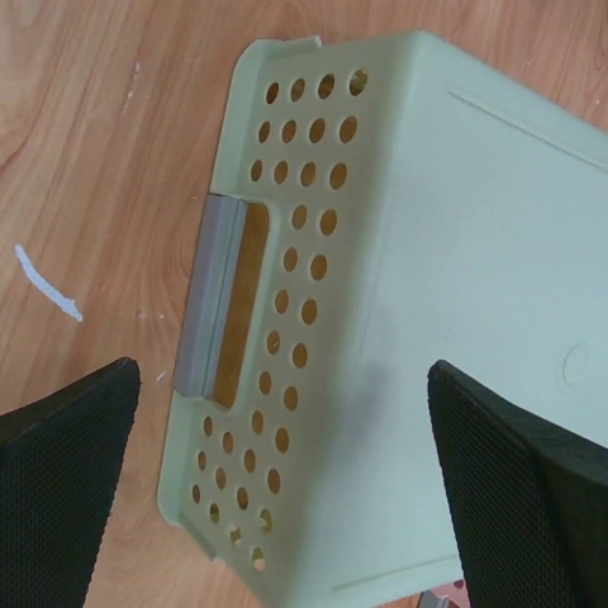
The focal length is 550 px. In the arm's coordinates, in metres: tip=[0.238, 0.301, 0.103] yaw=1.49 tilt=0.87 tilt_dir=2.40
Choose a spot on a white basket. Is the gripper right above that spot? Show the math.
White basket: pixel (522, 250)
Going straight down, the gripper lands at: (164, 313)
Gap right in the image ≈ 0.101 m
Gap up in the image ≈ 0.027 m
Image right, in the arm's axes = (cos(yaw), sin(yaw)) = (cos(1.49), sin(1.49)) = (0.081, 0.997)
Image up, in the arm's axes = (-sin(yaw), cos(yaw)) = (-0.997, 0.081)
Move = gap right × image right + gap up × image up = 0.101 × (0.081, 0.997) + 0.027 × (-0.997, 0.081) = (-0.019, 0.103) m
Target = tip + move = (0.238, 0.301) + (-0.019, 0.103) = (0.219, 0.404) m
Length of the move = √((-0.019)² + 0.103²) = 0.105 m
Lined up (within 0.02 m)? 0.105 ≥ 0.02, so no
